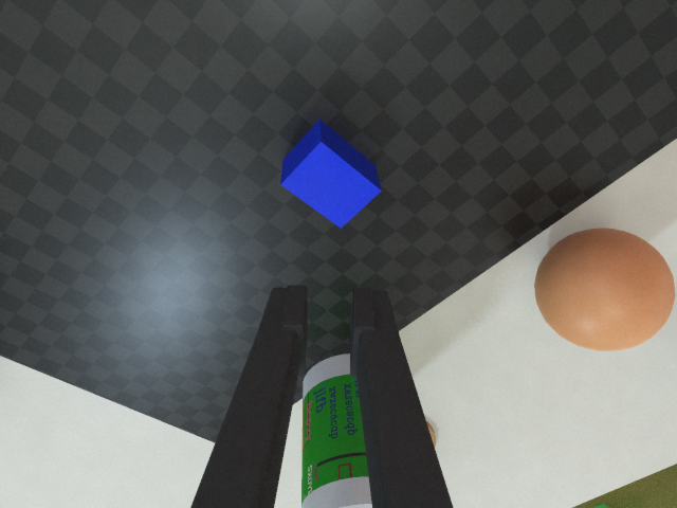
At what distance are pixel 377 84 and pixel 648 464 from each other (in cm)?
39.6

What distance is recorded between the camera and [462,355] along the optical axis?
291mm

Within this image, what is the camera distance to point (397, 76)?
0.602ft

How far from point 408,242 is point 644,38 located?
12.4 centimetres

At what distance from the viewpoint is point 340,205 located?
0.194 m

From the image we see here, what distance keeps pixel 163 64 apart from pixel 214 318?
13.4 cm

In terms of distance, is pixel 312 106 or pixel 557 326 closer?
pixel 312 106

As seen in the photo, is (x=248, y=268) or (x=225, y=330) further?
(x=225, y=330)

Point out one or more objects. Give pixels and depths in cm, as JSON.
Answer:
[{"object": "ball", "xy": [604, 289], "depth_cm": 19.5}, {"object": "bottle", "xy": [333, 438], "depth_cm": 24.3}, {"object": "block", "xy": [330, 175], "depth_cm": 18.5}]

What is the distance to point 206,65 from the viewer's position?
0.177 meters

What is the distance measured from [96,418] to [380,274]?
21.6 centimetres

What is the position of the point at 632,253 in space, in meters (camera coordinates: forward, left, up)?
(0.198, -0.122, 0.000)

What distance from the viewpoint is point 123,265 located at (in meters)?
0.234

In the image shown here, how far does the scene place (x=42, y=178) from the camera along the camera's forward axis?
0.665ft

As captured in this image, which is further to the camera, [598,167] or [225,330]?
[225,330]

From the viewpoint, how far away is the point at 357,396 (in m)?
0.260

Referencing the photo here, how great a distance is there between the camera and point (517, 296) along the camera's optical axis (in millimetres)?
262

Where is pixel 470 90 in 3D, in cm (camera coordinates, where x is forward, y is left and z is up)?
(18.8, -5.2, 6.5)
